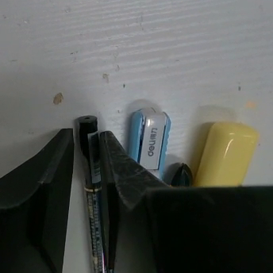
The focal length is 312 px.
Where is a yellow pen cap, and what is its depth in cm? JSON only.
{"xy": [225, 153], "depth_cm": 15.1}
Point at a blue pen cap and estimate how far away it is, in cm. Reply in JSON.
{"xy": [149, 137], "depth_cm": 14.9}
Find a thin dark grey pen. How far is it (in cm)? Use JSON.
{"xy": [95, 185], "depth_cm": 15.4}
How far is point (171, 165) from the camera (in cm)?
16.5
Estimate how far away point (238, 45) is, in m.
0.15
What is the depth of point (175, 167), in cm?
16.6
